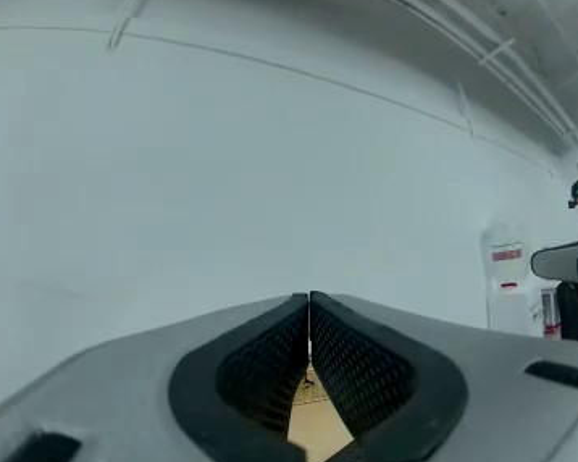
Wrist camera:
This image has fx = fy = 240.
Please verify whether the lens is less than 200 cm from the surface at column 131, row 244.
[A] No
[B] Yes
[B]
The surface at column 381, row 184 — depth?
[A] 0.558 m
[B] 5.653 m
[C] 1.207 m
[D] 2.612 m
[C]
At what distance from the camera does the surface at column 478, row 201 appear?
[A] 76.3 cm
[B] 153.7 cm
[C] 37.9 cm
[B]
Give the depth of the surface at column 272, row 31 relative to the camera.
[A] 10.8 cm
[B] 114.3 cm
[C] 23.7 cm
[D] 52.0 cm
[B]
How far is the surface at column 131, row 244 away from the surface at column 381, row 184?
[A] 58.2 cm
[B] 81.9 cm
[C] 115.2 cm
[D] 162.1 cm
[C]
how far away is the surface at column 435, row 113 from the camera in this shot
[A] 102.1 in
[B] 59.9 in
[B]
